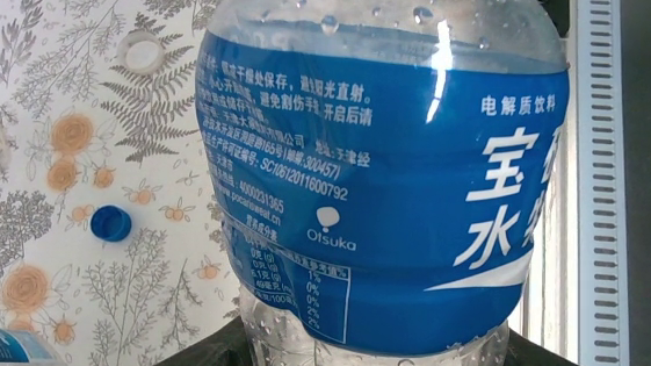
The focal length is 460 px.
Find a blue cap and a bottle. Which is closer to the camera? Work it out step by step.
Blue cap: at (109, 222), depth ≈ 39.4 cm
Bottle: at (380, 112), depth ≈ 5.6 cm
Compare the depths: 5.6 < 39.4
Answer: bottle
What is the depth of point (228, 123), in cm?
6.9
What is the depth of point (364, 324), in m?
0.074
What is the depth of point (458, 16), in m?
0.058
